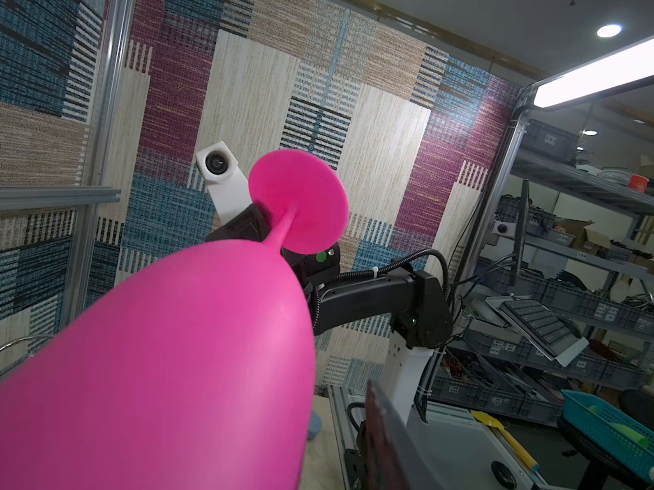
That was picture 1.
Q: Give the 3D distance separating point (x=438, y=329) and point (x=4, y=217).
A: roughly 800 millimeters
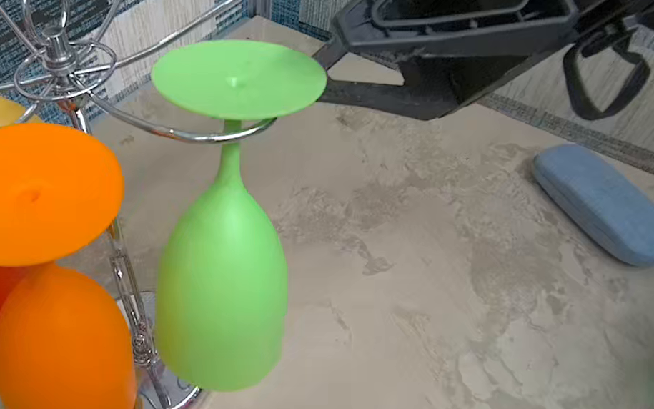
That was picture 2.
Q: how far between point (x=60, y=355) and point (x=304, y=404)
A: roughly 305 millimeters
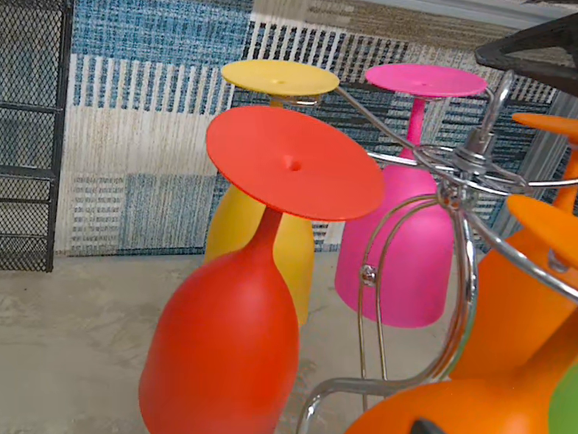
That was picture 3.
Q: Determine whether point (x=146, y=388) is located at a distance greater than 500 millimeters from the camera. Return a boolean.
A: false
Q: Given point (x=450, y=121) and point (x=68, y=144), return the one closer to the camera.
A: point (x=68, y=144)
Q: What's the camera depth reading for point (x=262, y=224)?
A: roughly 269 millimeters
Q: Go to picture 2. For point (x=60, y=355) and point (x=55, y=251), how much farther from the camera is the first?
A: roughly 53 millimeters
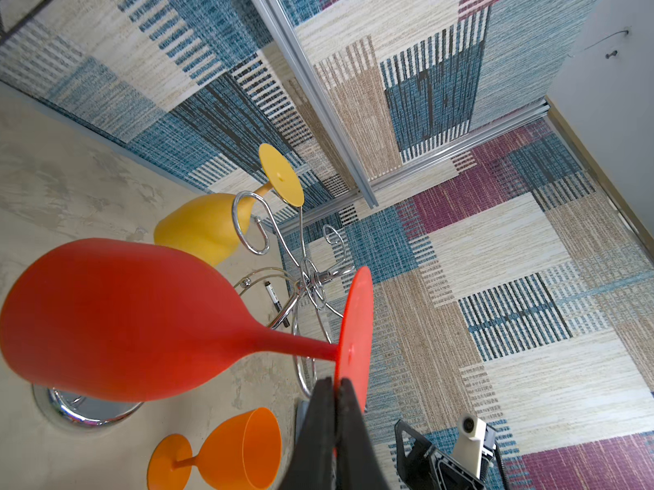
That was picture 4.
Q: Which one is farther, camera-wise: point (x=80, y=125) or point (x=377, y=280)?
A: point (x=377, y=280)
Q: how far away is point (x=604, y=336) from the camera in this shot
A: roughly 632 millimeters
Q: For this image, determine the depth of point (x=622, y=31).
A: roughly 1540 millimeters
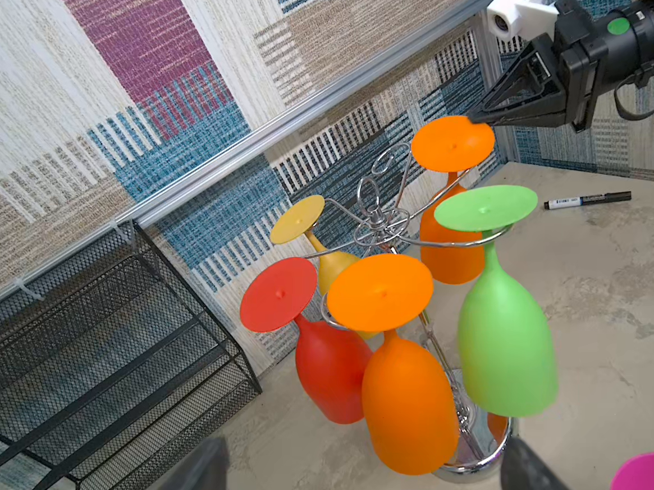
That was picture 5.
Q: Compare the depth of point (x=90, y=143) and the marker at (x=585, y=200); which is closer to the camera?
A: point (x=90, y=143)
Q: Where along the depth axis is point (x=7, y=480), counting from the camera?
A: roughly 617 millimeters
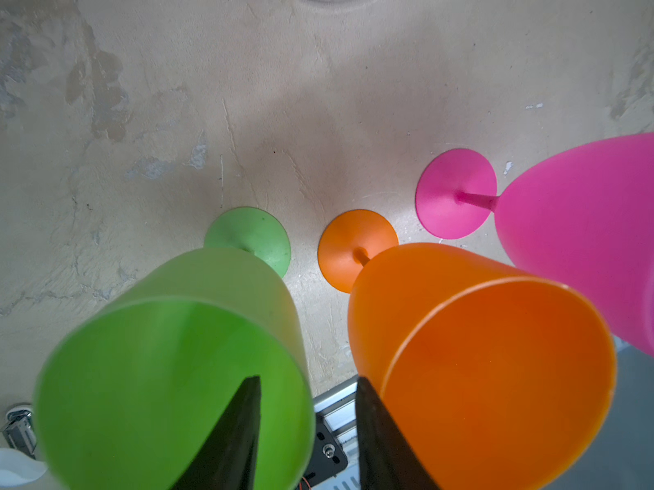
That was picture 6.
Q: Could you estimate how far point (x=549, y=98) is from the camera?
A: roughly 246 millimeters
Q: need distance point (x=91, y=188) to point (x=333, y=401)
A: roughly 289 millimeters
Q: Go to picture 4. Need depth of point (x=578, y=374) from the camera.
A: roughly 639 millimeters
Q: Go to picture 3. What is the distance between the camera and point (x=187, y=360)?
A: roughly 271 millimeters
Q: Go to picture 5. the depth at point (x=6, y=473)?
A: roughly 614 millimeters
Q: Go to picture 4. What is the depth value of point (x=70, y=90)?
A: roughly 440 millimeters
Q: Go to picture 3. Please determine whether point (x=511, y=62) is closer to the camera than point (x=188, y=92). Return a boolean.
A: true
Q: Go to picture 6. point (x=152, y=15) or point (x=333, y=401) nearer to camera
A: point (x=152, y=15)
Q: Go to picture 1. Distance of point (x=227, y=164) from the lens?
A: roughly 276 millimeters
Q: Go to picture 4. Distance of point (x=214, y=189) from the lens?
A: roughly 757 millimeters
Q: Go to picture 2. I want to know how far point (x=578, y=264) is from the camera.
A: roughly 620 millimeters
